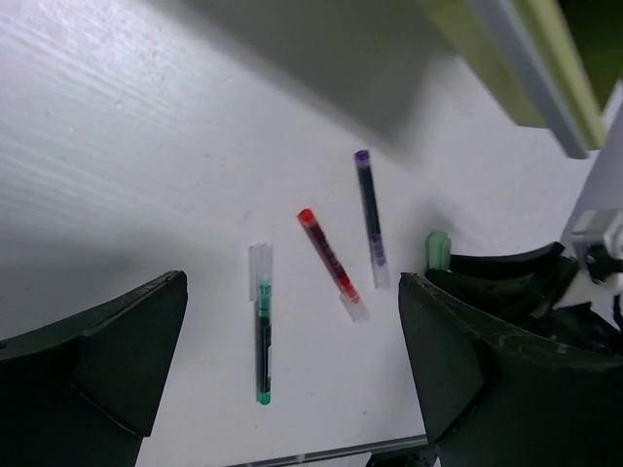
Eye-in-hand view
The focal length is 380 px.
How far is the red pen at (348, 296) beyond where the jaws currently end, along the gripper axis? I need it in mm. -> 95
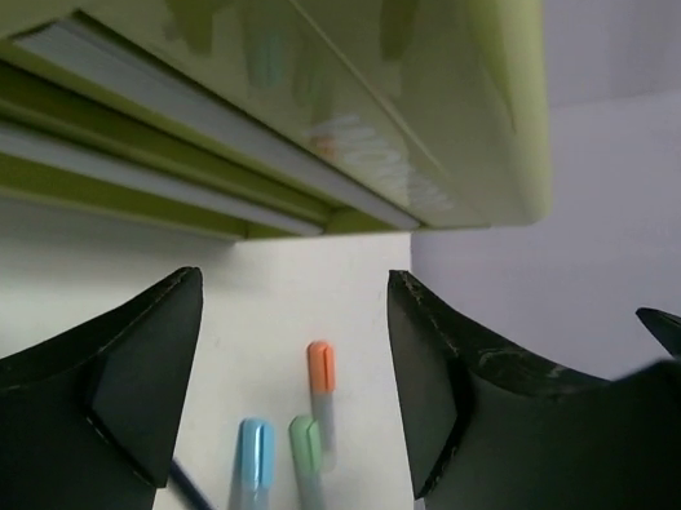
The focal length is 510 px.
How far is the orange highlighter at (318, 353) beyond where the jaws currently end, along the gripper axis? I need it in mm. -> 119
